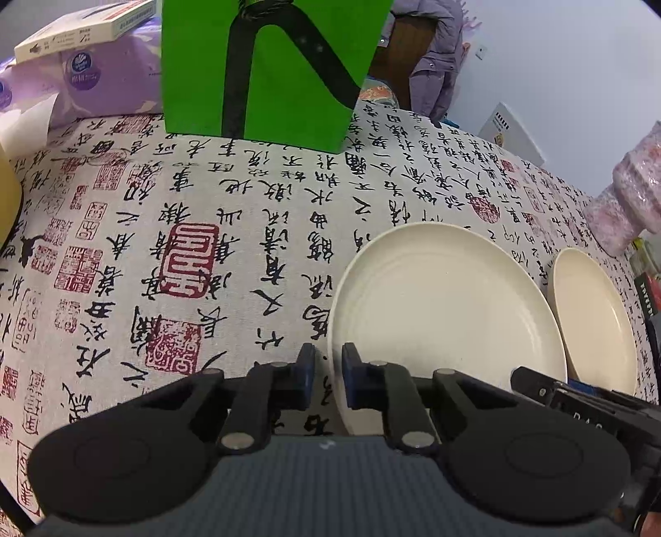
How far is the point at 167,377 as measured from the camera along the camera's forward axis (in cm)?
15.1

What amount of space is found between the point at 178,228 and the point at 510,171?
42.6 cm

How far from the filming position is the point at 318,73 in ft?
0.689

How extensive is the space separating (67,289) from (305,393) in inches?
7.11

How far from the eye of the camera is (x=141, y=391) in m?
0.142

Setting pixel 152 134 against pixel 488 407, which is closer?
pixel 488 407

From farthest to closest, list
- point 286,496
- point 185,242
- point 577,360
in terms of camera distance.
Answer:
point 577,360
point 185,242
point 286,496

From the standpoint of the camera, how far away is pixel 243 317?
18.1 centimetres

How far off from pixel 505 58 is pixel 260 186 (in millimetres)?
1555

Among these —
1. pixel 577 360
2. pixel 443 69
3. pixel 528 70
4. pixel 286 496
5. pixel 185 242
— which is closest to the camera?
pixel 286 496

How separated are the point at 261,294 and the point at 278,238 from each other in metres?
0.046

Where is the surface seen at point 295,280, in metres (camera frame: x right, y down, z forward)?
(-0.022, 0.004, 0.203)

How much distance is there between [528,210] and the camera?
33.7 cm

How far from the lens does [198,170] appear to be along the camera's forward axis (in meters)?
0.222

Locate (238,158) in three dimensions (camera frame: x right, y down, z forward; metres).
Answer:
(-0.079, -0.101, 0.247)

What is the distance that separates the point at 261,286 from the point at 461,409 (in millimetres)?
150

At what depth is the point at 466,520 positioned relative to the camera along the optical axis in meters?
0.035

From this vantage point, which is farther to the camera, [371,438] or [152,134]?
[152,134]

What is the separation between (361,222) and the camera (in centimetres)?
24.2

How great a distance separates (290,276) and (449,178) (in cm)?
22.3

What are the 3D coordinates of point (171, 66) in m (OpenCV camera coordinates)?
(-0.131, -0.174, 0.189)

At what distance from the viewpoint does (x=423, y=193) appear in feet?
0.927

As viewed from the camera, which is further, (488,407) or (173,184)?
(173,184)
